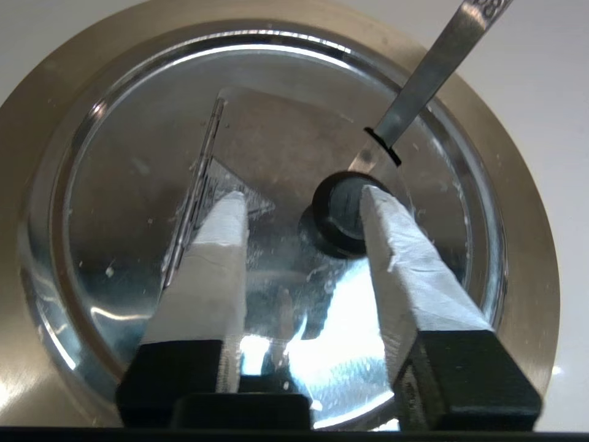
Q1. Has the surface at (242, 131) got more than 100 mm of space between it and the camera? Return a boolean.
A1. True

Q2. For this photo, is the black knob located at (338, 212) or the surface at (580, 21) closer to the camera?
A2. The black knob located at (338, 212).

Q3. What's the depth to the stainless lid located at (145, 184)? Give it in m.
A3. 0.199 m.

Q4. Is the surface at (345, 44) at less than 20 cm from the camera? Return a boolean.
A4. False

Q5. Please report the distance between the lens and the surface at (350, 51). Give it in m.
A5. 0.259 m.

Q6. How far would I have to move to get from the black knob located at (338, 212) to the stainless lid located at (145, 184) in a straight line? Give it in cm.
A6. 9.9 cm.

